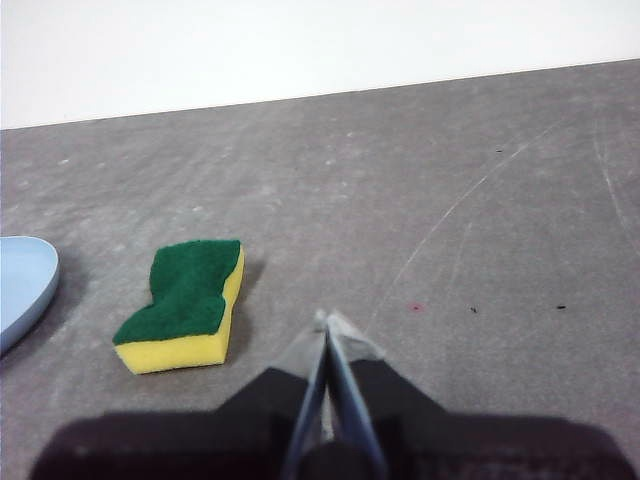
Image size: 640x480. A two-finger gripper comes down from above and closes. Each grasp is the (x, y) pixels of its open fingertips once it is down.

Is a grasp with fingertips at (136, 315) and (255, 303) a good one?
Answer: Yes

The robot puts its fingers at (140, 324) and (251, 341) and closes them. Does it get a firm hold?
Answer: Yes

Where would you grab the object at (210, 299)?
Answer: [[147, 299], [248, 307]]

